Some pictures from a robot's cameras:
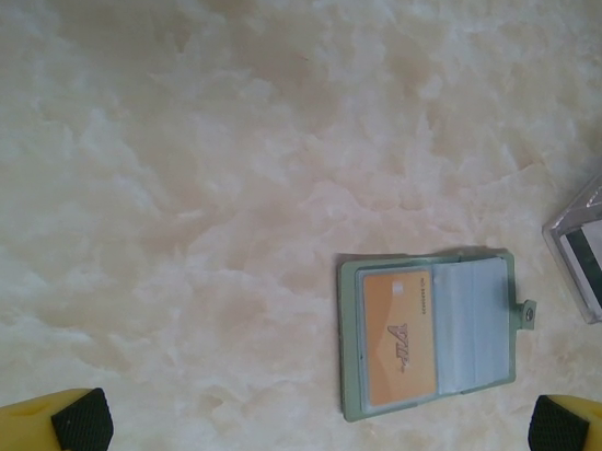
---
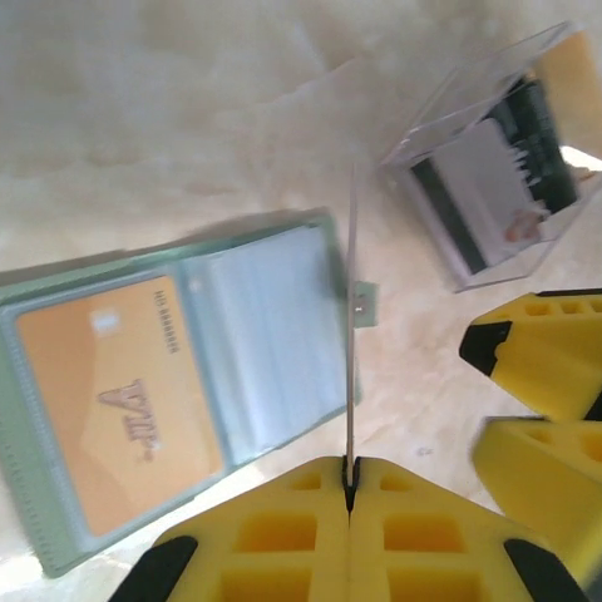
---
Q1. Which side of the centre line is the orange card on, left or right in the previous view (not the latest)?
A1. right

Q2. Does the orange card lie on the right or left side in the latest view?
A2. left

